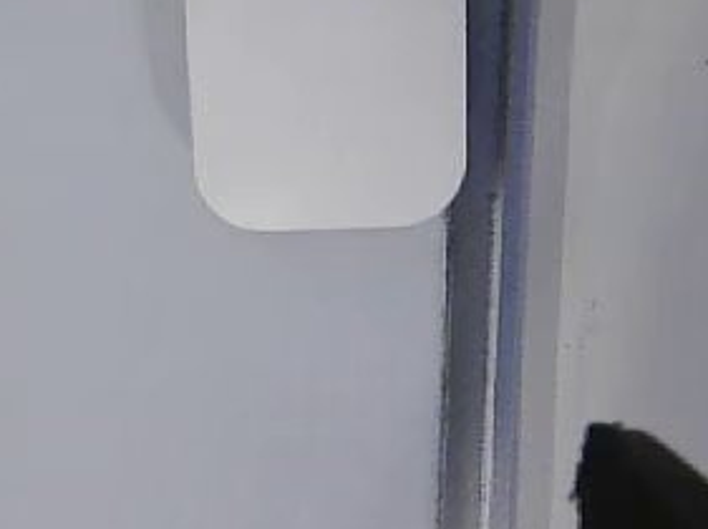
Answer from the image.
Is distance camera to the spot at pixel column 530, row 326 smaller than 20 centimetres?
no
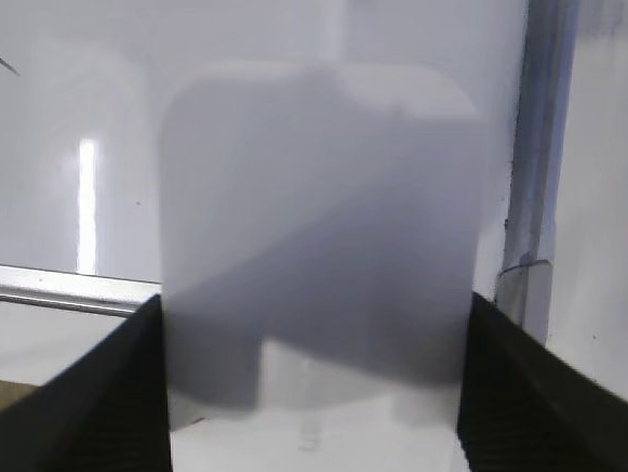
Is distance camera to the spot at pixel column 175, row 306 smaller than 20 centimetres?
yes
